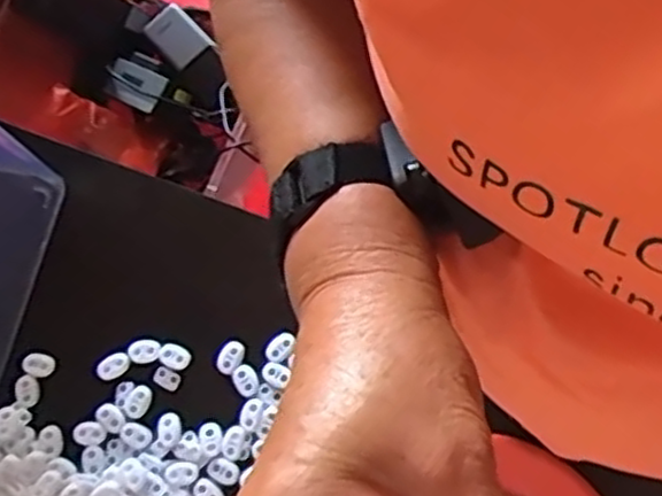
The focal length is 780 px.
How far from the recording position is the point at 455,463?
0.210 m

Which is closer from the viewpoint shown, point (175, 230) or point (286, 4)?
point (286, 4)

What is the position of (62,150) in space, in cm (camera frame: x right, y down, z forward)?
(-20.2, -7.8, 64.9)

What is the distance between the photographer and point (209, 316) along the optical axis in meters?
0.605

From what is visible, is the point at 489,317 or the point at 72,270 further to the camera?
the point at 72,270

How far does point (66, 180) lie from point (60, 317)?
0.107 metres

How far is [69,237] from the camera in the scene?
643 millimetres

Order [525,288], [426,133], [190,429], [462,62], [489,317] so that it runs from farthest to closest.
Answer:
[190,429], [489,317], [525,288], [426,133], [462,62]

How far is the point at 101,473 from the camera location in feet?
1.970

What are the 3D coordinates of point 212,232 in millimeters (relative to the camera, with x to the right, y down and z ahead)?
(-85, -13, 618)

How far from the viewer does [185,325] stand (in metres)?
0.607

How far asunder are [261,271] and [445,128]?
0.410m

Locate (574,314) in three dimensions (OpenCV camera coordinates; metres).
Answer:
(0.082, 0.022, 0.255)

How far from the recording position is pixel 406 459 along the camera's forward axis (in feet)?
0.685

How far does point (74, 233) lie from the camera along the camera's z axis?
644mm

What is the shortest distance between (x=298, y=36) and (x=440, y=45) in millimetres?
137

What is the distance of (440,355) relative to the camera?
0.752 feet

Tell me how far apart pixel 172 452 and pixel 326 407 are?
1.322 feet

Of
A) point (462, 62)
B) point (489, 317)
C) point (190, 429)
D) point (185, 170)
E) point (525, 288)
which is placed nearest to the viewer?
point (462, 62)

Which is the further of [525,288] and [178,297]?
[178,297]

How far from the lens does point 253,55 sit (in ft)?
1.063

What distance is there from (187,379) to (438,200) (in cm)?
37.8

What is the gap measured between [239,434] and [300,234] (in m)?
0.339
